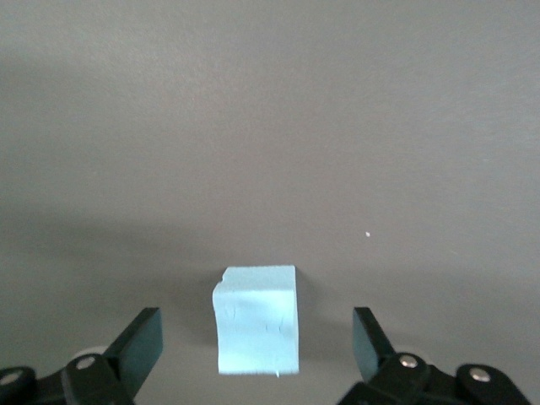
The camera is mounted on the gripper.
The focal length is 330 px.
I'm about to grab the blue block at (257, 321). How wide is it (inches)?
About 2.3 inches.
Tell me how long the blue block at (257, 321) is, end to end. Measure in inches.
About 3.3 inches.
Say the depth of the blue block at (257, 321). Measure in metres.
About 0.232 metres.
